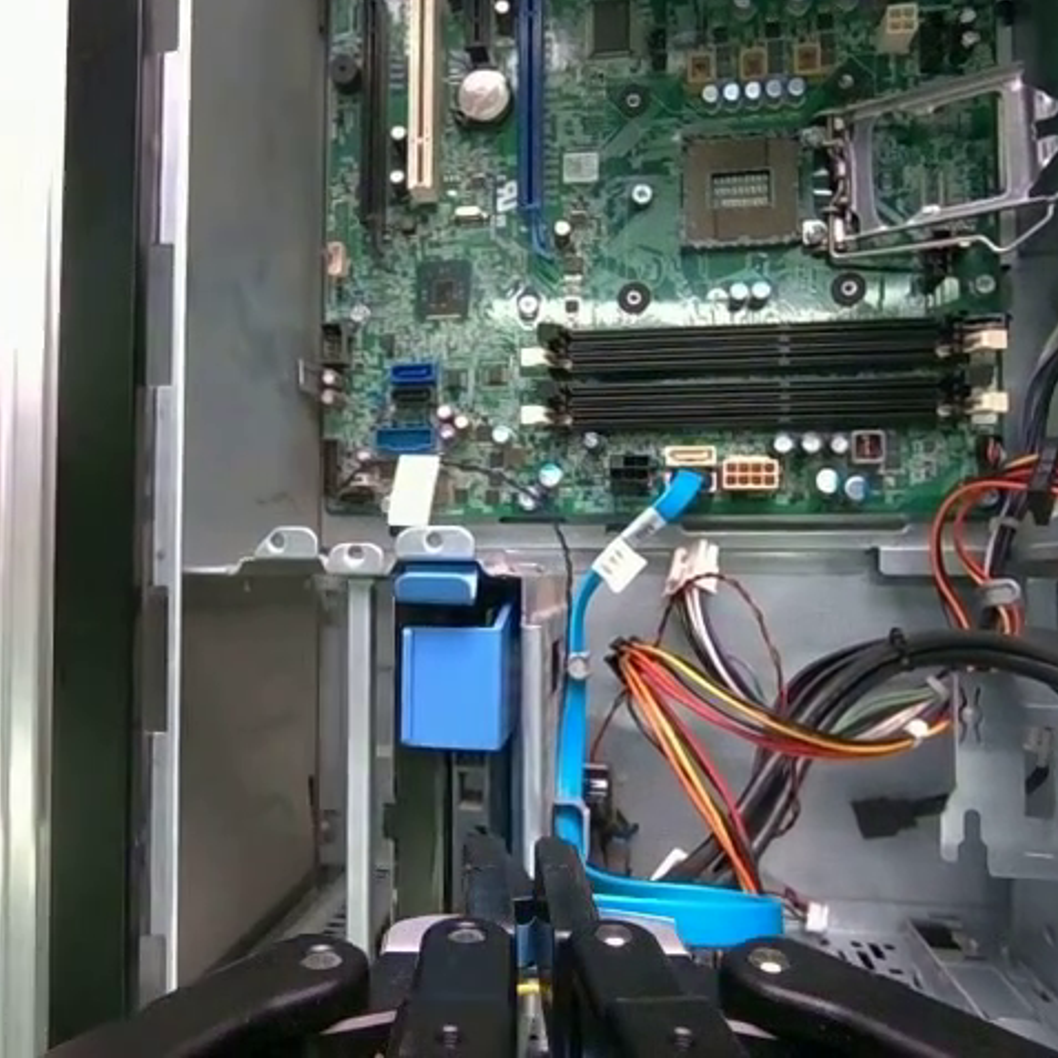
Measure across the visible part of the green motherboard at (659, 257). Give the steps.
Physical size: about 24.2 cm
Edge pixels: (327, 257), (994, 257)
Apparent size = 994 - 327 = 667 px
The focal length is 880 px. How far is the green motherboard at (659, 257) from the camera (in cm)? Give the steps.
Distance from the camera = focal length * physical size / apparent size = 880 * 24.2 / 667 = 31.9 cm
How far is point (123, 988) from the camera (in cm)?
18.5
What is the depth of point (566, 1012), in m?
0.11
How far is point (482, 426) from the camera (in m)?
0.33
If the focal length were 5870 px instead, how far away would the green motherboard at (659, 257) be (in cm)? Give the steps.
Distance from the camera = focal length * physical size / apparent size = 5870 * 24.2 / 667 = 213.0 cm
